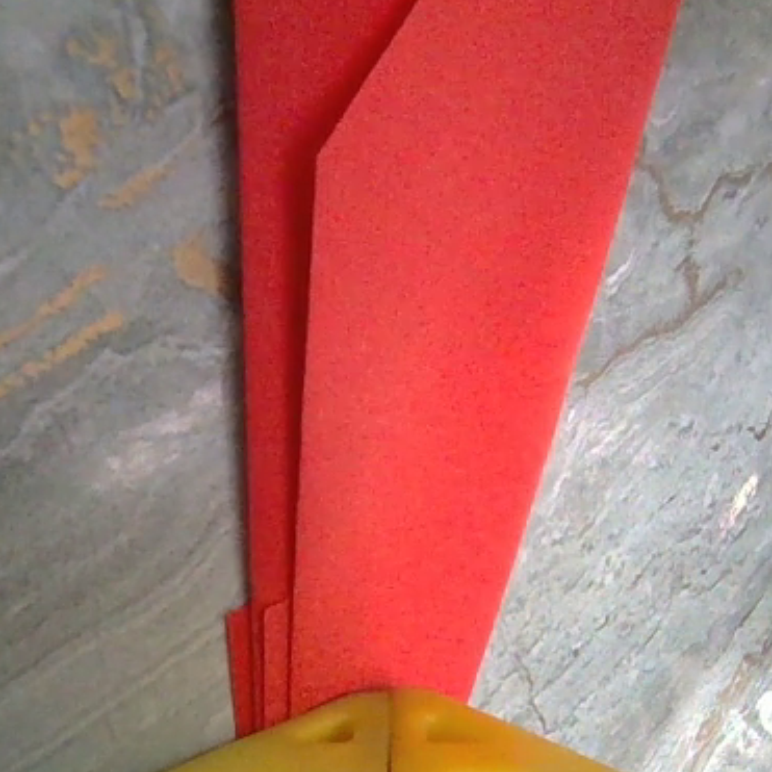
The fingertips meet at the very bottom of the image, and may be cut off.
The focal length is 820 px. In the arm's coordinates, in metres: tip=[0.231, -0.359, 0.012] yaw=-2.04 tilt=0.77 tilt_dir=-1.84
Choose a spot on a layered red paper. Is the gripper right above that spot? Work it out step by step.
Layered red paper: at (446, 88)
Going straight down, the gripper lands at: (371, 732)
Gap right in the image ≈ 0.007 m
Gap up in the image ≈ 0.068 m
Image right, in the arm's axes = (cos(yaw), sin(yaw)) = (cos(-2.04), sin(-2.04)) = (-0.452, -0.892)
Image up, in the arm's axes = (-sin(yaw), cos(yaw)) = (0.892, -0.452)
Move = gap right × image right + gap up × image up = 0.007 × (-0.452, -0.892) + 0.068 × (0.892, -0.452) = (0.057, -0.037) m
Target = tip + move = (0.231, -0.359) + (0.057, -0.037) = (0.288, -0.396) m
Length of the move = √(0.057² + (-0.037)²) = 0.068 m
Lined up (within 0.02 m)? 0.068 ≥ 0.02, so no
